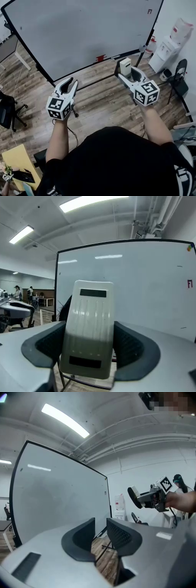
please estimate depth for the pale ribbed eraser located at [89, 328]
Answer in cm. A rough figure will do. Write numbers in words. Nine centimetres.
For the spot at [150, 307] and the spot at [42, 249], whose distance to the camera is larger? The spot at [42, 249].
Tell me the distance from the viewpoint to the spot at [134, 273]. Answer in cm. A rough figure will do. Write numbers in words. Fifty centimetres.
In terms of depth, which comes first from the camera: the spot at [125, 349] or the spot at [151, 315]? The spot at [125, 349].
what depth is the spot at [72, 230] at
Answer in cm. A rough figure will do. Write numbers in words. Two hundred twenty centimetres.
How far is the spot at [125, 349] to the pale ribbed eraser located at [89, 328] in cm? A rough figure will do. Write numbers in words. Four centimetres.
